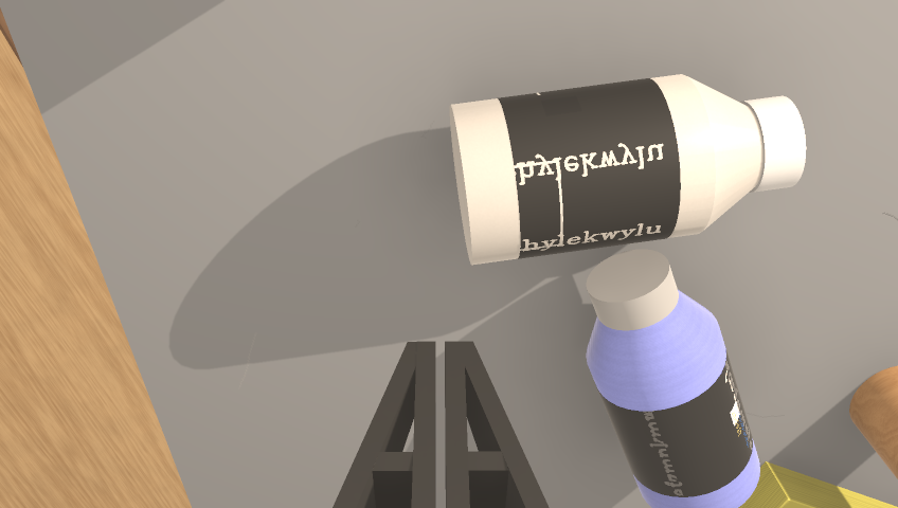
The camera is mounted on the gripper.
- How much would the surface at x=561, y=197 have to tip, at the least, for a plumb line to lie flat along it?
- about 81 degrees
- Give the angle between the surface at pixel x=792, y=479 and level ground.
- about 90 degrees
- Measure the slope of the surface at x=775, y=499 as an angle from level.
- about 90 degrees
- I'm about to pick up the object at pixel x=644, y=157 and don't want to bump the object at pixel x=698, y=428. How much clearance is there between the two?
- about 0.013 m
